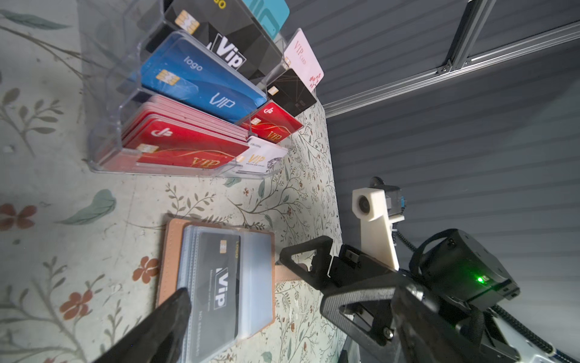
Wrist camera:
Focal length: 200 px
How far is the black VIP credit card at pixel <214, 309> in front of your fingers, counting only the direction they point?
About 0.048m.
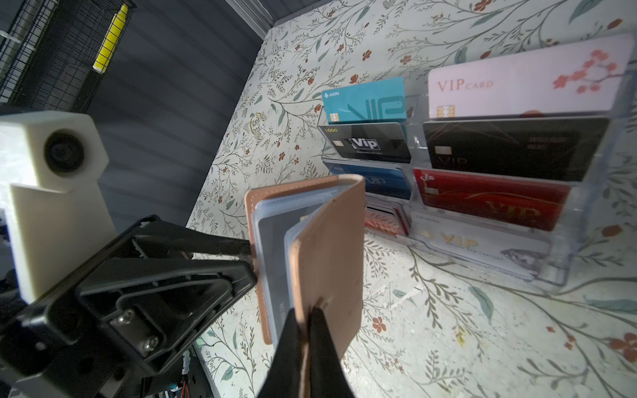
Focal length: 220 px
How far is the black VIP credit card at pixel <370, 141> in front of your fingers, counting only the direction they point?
About 0.151m.
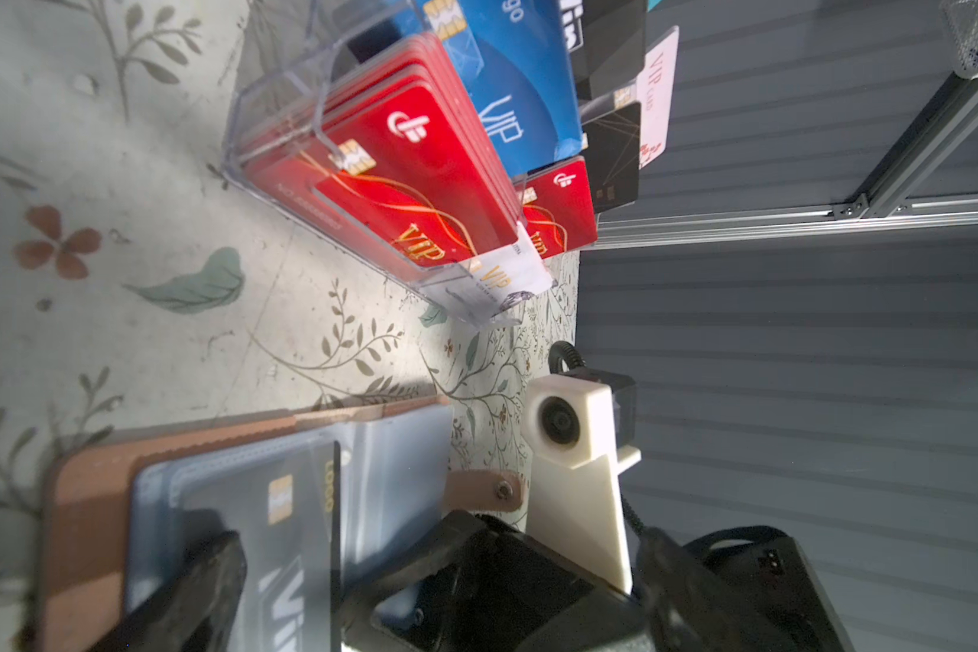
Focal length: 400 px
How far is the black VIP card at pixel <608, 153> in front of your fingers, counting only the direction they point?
About 0.152m.
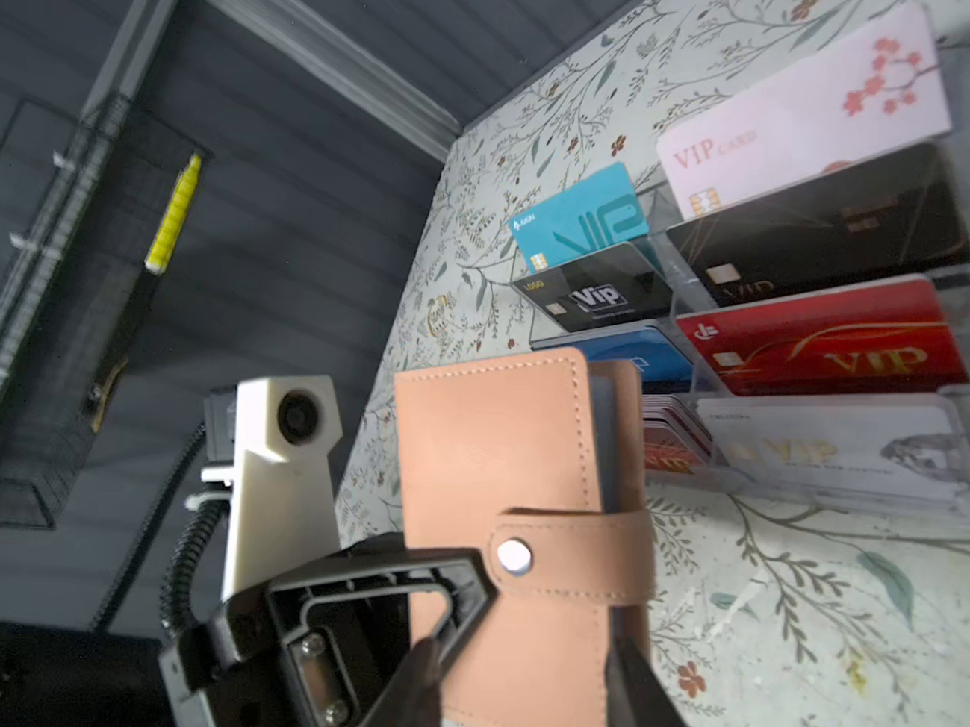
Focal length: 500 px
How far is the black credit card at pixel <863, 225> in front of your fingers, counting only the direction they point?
About 0.098m.
